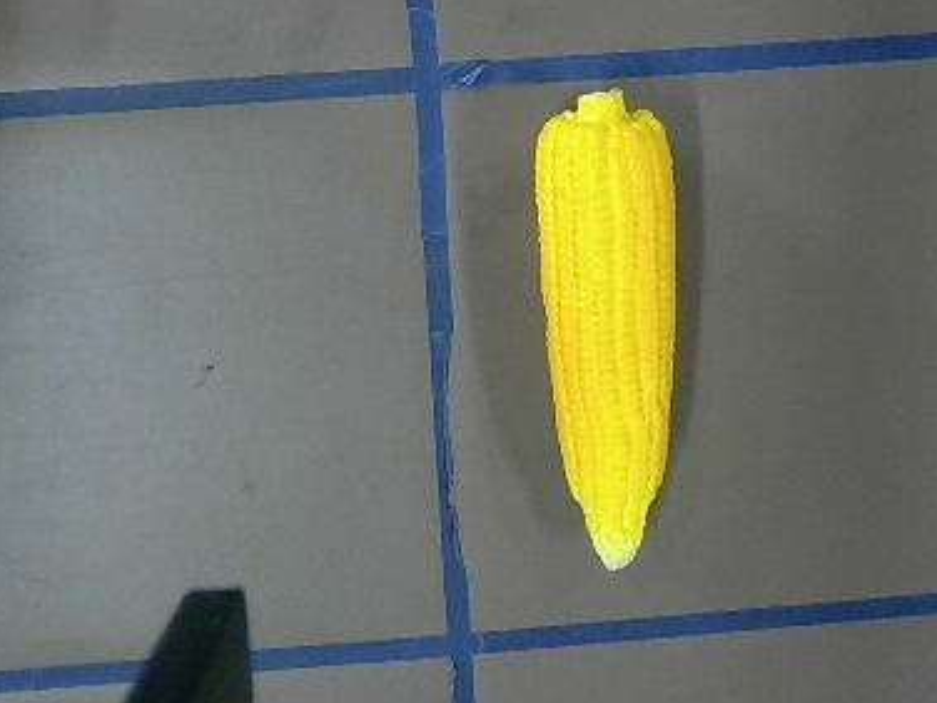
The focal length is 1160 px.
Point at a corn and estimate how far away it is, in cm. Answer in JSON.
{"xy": [606, 175], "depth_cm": 41.9}
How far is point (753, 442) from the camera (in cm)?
48.9
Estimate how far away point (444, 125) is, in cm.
45.4
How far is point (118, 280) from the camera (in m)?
0.459
